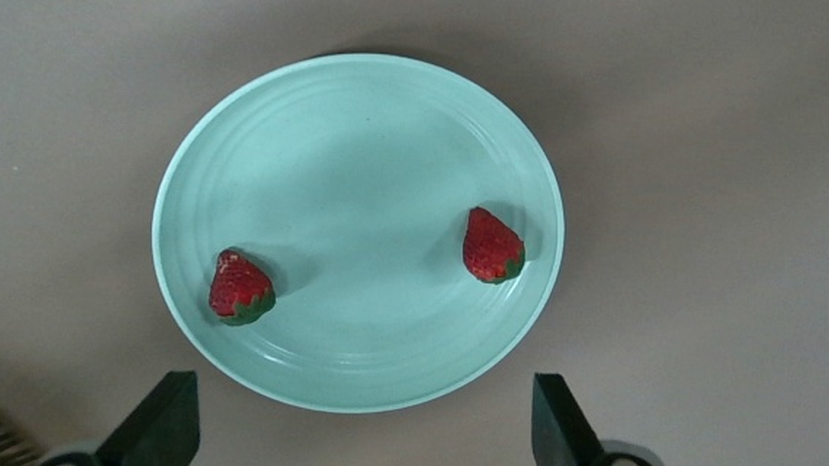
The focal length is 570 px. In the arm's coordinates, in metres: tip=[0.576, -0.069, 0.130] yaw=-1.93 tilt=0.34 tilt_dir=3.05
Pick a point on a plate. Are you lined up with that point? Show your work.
Plate: at (356, 167)
Going straight down, the gripper lands at: (357, 190)
Gap right in the image ≈ 0.000 m
Gap up in the image ≈ 0.013 m
Image right, in the arm's axes = (cos(yaw), sin(yaw)) = (cos(-1.93), sin(-1.93)) = (-0.352, -0.936)
Image up, in the arm's axes = (-sin(yaw), cos(yaw)) = (0.936, -0.352)
Move = gap right * image right + gap up * image up = 0.000 * (-0.352, -0.936) + 0.013 * (0.936, -0.352) = (0.012, -0.005) m
Goal = tip + move = (0.576, -0.069) + (0.012, -0.005) = (0.588, -0.074) m
Distance to move = sqrt(0.012^2 + (-0.005)^2) = 0.013 m
Lined up (within 0.02 m)? 0.013 < 0.02, so yes
